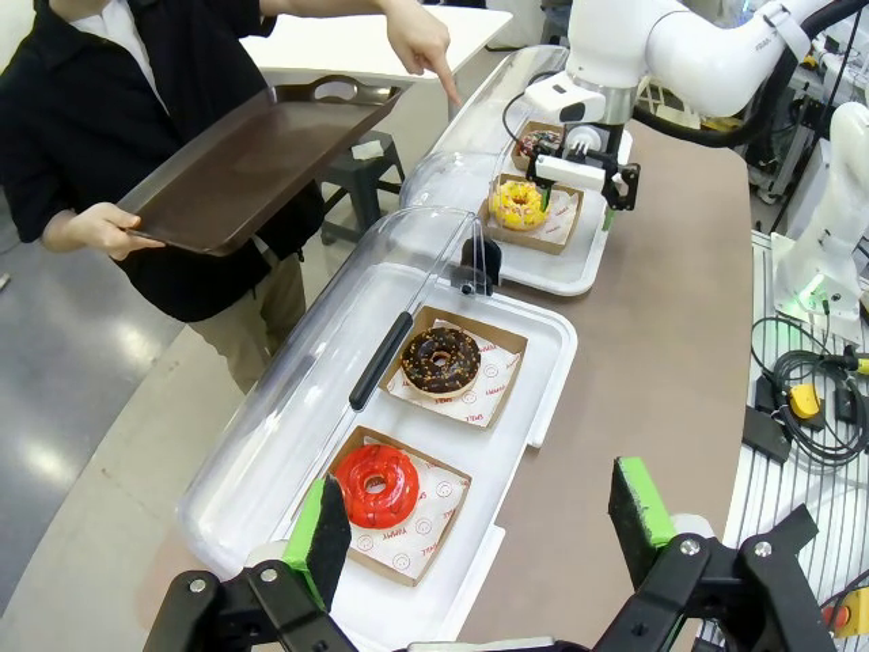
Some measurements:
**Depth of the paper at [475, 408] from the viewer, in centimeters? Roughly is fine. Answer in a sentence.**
In camera coordinates, the paper at [475, 408] has a depth of 57 cm.

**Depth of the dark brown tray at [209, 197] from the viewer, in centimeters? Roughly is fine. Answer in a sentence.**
In camera coordinates, the dark brown tray at [209, 197] has a depth of 49 cm.

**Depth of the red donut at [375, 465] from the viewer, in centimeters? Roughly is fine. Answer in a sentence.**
In camera coordinates, the red donut at [375, 465] has a depth of 51 cm.

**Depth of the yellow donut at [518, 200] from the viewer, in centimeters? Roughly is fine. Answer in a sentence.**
In camera coordinates, the yellow donut at [518, 200] has a depth of 75 cm.

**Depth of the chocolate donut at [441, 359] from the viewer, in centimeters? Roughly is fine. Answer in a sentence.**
In camera coordinates, the chocolate donut at [441, 359] has a depth of 60 cm.

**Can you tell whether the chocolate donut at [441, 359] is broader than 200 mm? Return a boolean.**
False

